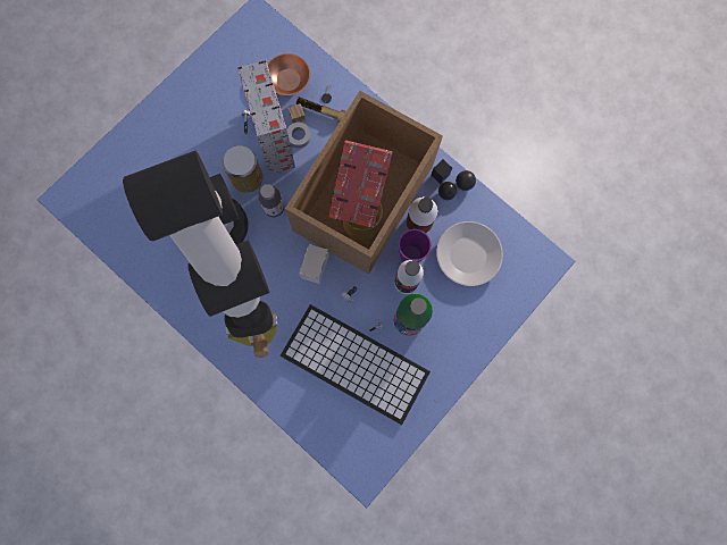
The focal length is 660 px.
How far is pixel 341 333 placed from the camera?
4.692 feet

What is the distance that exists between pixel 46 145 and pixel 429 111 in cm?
142.9

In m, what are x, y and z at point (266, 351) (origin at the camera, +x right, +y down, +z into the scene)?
(-0.194, 0.158, 1.318)

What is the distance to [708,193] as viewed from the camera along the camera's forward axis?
244.7 cm

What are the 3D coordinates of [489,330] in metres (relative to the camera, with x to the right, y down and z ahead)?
(0.278, 0.130, 1.454)

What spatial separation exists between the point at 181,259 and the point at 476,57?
1581 millimetres

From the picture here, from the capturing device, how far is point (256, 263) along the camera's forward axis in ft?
3.55

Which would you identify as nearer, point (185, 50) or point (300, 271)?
point (300, 271)

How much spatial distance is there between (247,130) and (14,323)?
1324 mm

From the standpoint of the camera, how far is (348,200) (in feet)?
4.48

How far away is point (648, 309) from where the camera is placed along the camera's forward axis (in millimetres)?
2353

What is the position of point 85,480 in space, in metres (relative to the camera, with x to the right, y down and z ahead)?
(-0.924, 0.694, 2.202)

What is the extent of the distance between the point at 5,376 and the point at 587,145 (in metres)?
2.25

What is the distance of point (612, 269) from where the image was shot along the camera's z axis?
2.38m

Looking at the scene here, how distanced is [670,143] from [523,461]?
131.7 cm

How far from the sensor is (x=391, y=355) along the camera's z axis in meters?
1.42

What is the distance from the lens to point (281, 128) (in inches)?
51.44

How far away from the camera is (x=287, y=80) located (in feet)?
5.13

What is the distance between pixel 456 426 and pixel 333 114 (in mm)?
1221
